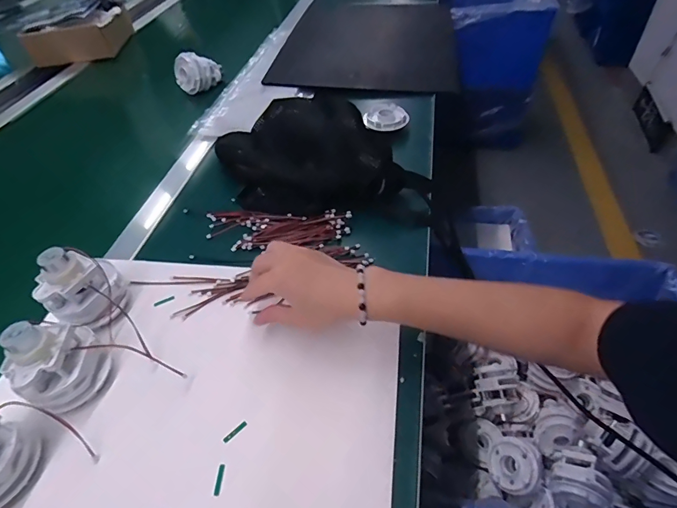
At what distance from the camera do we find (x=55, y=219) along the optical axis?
1.05 meters

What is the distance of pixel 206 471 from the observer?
0.32m

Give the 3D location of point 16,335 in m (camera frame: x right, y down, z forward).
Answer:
(-0.255, 0.064, 0.319)

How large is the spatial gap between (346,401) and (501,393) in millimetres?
389

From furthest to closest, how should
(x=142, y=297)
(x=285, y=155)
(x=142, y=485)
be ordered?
1. (x=285, y=155)
2. (x=142, y=297)
3. (x=142, y=485)

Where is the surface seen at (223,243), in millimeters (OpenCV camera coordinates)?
(-138, -13, 483)

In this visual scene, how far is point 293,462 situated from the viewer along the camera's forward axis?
12.97 inches

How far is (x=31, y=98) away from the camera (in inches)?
37.65

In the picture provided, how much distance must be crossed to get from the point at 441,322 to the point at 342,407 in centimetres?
11.4

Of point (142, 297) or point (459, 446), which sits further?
point (459, 446)

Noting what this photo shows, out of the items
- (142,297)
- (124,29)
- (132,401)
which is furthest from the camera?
(124,29)

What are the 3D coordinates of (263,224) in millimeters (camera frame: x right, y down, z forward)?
(-92, -37, 495)

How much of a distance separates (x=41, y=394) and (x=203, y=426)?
0.14 metres

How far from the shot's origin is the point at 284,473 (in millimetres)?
323

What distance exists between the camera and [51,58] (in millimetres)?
932

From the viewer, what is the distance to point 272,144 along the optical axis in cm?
53.2

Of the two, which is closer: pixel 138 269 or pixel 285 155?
pixel 138 269

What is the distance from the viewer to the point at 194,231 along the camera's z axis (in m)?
0.51

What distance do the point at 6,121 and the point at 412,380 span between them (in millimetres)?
1107

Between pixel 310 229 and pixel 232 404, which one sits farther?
pixel 310 229

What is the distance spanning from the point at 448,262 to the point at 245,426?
420 mm

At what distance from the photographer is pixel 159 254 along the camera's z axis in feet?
1.58

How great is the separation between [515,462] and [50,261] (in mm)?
623
